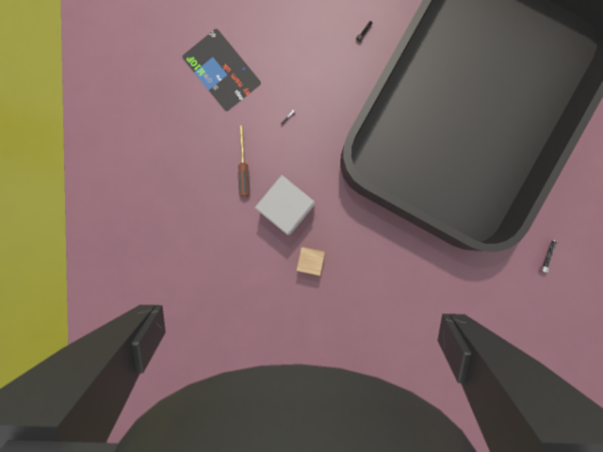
Camera distance of the cube @ 285,205? 41.1 cm.
Could you estimate how far the bin @ 478,116 is from the camera? 44.8 cm.
Tell me the distance from the viewpoint to the block @ 310,261. 42.7 cm.
How far into the scene is the screwdriver @ 243,171, counting from the camera? 44.6 cm.
camera to the bolt @ 548,257 distance pls 43.8 cm.
